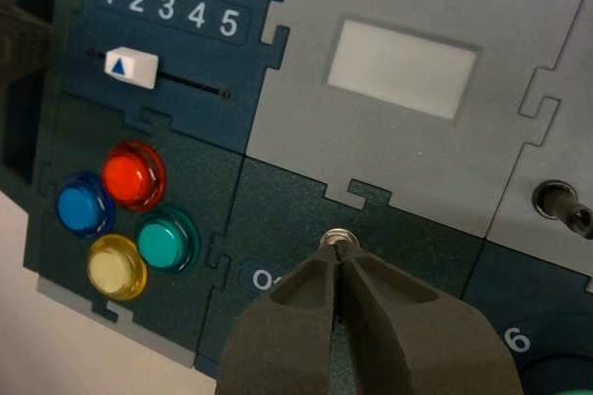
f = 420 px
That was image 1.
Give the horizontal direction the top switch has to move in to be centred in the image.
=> right
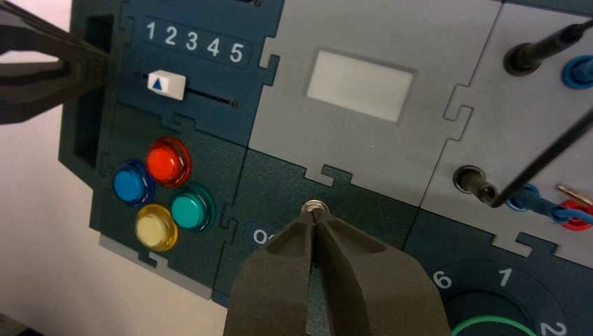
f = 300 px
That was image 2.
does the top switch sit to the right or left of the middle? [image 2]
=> left
